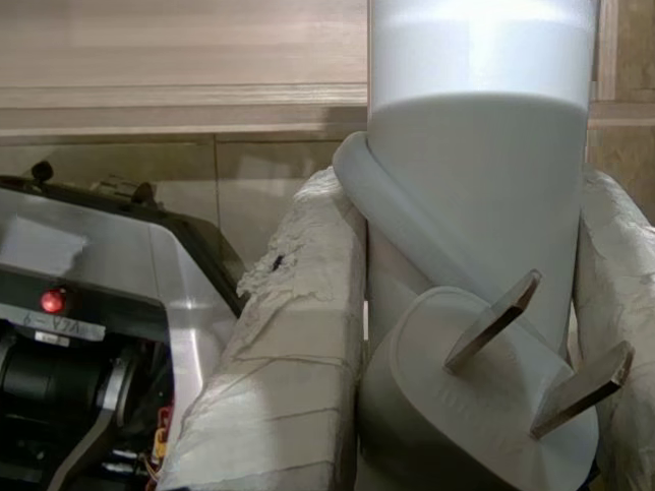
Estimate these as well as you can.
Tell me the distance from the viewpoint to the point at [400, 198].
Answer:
Estimated at 10.6 cm.
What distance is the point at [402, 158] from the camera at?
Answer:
Roughly 10.6 cm.
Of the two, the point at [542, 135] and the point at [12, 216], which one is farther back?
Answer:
The point at [12, 216].
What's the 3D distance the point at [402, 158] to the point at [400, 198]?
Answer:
Close to 0.7 cm.
